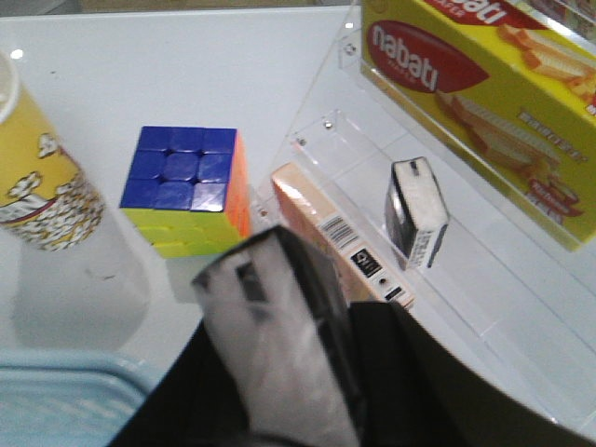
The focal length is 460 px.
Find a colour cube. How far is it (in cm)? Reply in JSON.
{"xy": [184, 197], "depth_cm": 38.0}
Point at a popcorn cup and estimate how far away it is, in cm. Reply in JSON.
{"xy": [50, 207], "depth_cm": 39.9}
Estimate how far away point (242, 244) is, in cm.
9.2
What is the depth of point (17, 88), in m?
0.33
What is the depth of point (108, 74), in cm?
59.0
